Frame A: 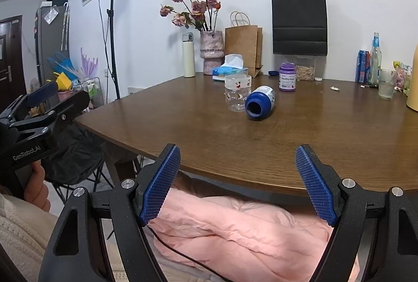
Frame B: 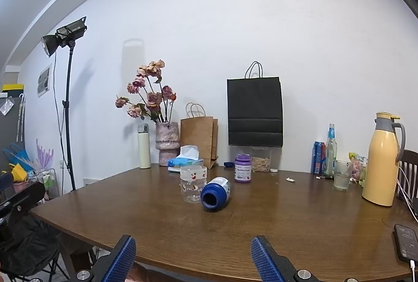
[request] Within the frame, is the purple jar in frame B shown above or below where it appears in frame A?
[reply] below
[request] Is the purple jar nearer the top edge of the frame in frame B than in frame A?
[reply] no
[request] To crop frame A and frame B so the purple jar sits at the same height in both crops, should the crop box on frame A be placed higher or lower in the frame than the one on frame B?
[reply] higher
